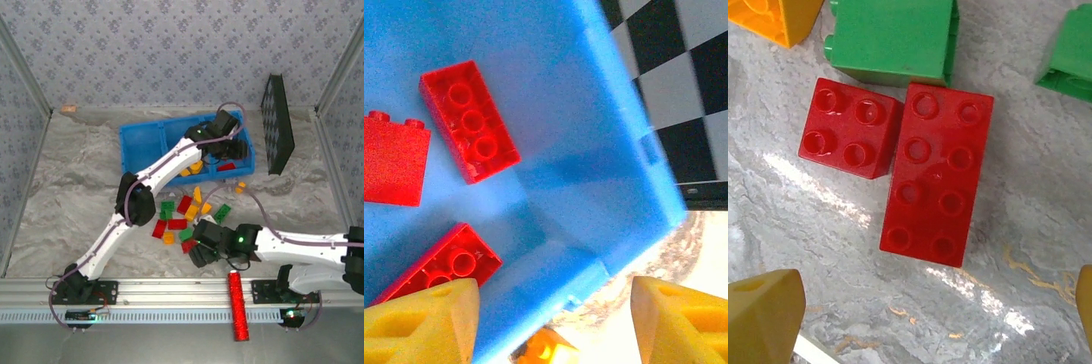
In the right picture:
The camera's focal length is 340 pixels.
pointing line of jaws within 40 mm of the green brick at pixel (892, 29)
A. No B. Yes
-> A
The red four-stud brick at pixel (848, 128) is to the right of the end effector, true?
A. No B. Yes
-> A
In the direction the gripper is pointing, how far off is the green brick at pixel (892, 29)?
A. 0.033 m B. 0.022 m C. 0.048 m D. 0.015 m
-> C
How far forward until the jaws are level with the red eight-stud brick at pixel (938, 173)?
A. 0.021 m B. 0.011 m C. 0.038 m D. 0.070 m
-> C
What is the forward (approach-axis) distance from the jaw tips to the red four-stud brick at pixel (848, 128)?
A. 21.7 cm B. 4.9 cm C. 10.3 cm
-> B
